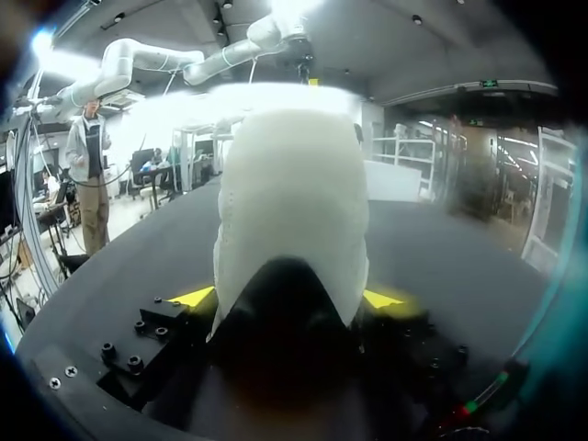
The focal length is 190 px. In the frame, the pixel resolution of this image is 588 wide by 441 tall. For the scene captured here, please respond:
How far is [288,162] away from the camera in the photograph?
69mm

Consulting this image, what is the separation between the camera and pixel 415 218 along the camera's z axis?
334 millimetres

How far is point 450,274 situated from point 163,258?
1.028ft

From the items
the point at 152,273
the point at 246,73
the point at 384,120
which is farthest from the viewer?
the point at 384,120

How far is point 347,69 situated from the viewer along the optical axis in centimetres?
326.0

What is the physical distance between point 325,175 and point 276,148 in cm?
2.1

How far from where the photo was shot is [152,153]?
11.607 ft

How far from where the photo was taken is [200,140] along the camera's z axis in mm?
3607

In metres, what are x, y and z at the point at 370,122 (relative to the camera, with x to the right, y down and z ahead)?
(2.202, -2.669, 4.332)

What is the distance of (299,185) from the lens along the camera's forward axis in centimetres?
6.9

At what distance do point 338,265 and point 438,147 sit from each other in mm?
3671

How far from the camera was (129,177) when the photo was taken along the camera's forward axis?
3.69 m

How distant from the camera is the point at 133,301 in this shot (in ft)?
0.36

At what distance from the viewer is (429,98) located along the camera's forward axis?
107.66 inches

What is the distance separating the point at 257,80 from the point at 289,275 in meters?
4.61

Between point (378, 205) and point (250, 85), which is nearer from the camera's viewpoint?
point (378, 205)

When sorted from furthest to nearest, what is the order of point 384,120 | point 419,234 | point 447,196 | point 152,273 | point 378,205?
point 384,120 > point 447,196 > point 378,205 > point 419,234 > point 152,273

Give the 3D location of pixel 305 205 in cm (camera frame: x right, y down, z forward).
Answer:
(0.6, -0.6, 7.0)

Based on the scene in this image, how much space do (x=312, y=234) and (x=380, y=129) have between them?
5.58m

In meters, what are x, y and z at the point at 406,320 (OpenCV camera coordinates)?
(0.050, 0.041, 0.063)

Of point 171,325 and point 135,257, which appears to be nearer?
point 171,325

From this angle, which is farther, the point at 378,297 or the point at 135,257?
the point at 135,257

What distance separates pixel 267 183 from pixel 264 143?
1.6 centimetres
